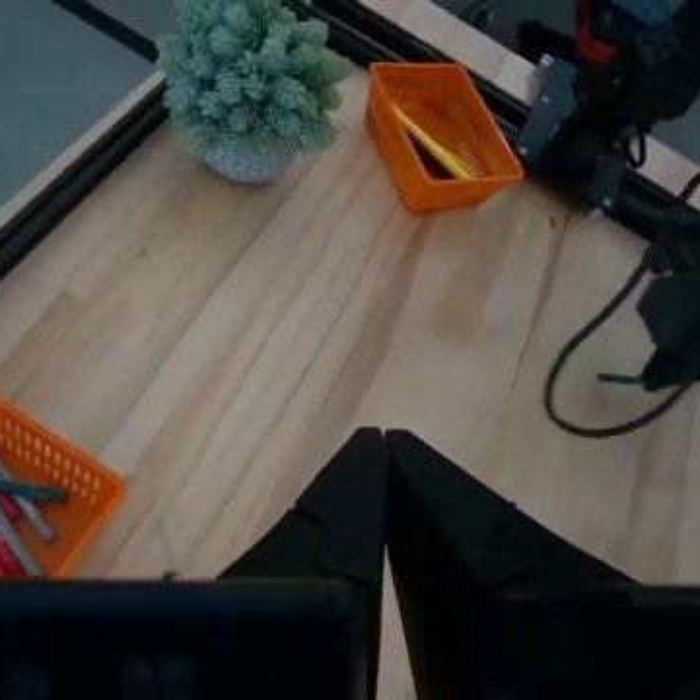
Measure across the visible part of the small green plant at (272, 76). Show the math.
Real size ≈ 13.4 cm
Edge pixels: (168, 76), (343, 76)
Apparent size = 343 - 168 = 175 px
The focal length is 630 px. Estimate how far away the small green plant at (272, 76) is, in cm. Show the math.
Distance = focal length · real size / apparent size = 630 · 13.4 / 175 = 48.2 cm
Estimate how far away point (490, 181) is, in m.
0.59
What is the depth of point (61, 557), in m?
0.38
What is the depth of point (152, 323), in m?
0.48
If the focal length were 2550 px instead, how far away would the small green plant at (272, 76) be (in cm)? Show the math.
Distance = focal length · real size / apparent size = 2550 · 13.4 / 175 = 195.3 cm
